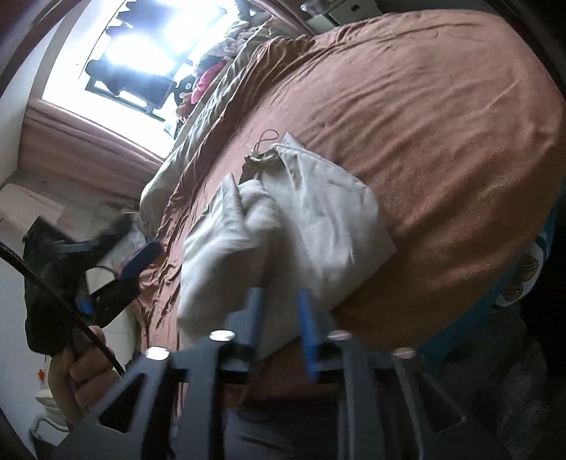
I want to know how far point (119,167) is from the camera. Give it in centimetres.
Approximately 137.1 cm.

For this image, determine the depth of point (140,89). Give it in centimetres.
Roughly 132.8 cm.

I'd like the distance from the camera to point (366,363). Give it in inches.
The camera is 2.6 in from point (366,363).

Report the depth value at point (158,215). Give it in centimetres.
Somewhere near 128.2 cm.

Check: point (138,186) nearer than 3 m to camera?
Yes

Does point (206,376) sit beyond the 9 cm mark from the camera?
No

